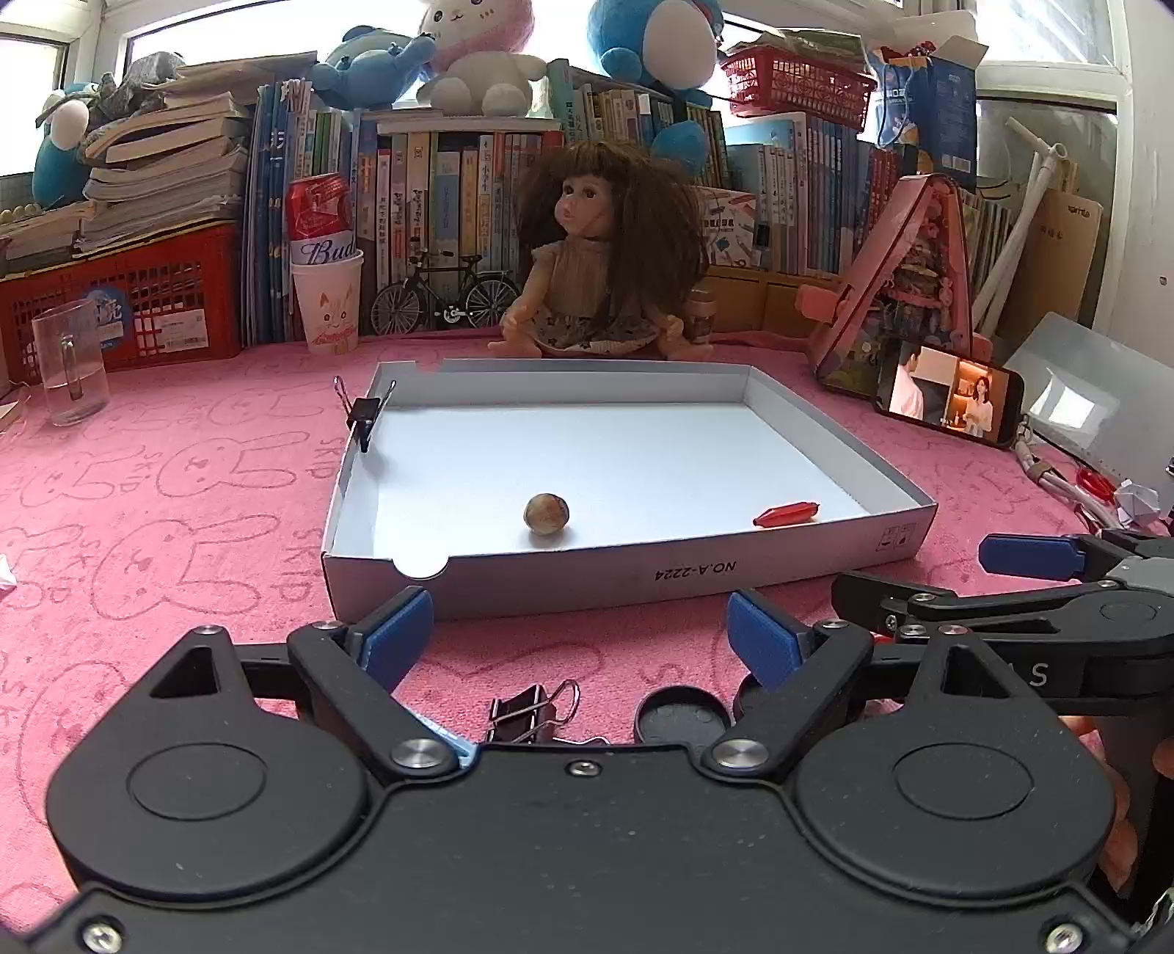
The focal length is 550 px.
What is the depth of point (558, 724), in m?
0.167
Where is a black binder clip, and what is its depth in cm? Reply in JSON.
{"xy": [364, 410], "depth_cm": 29.2}
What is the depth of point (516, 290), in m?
0.587
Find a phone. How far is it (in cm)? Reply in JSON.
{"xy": [946, 392], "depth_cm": 44.7}
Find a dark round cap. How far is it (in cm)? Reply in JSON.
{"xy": [678, 722], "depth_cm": 17.0}
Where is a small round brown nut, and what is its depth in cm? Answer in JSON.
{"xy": [547, 511], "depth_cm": 25.2}
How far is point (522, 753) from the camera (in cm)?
6.1
